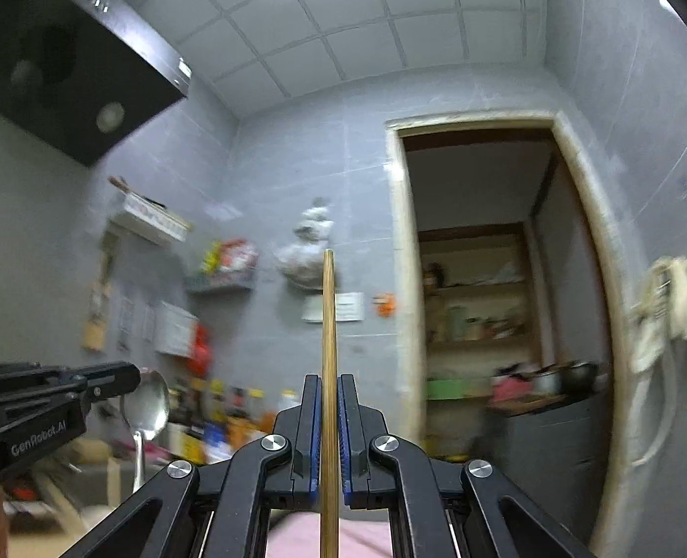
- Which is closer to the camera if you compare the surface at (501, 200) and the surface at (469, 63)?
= surface at (469, 63)
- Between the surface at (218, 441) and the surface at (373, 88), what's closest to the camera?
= surface at (218, 441)
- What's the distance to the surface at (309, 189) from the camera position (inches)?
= 43.6
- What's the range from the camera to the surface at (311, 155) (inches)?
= 45.7
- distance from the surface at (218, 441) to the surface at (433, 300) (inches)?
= 69.2
